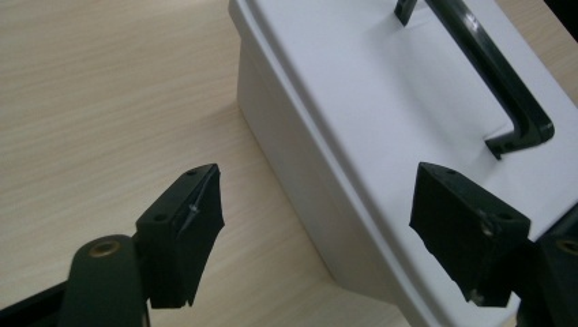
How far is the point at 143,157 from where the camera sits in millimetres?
257

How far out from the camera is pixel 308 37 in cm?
16.1

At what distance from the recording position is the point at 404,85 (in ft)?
0.550

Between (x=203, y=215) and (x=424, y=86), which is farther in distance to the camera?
(x=424, y=86)

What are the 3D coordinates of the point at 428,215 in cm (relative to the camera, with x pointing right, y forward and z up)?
(4.3, 9.1, -1.6)

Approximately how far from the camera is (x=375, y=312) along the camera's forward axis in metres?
0.267

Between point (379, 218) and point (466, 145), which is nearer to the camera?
point (379, 218)

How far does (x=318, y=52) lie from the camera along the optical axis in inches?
6.29

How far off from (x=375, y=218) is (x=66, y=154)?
0.248m

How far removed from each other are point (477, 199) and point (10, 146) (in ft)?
1.030

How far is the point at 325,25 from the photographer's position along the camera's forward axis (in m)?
0.166

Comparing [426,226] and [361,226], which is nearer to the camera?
[426,226]

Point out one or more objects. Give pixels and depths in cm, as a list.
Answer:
- handle (492, 70): 13.5 cm

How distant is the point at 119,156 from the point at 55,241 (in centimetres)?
7.9

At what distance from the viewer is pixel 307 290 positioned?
0.257 meters

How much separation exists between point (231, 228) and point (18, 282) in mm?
152

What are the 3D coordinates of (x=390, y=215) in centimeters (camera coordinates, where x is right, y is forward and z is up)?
(4.9, 14.3, -2.5)

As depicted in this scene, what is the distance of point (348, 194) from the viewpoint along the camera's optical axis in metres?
0.151
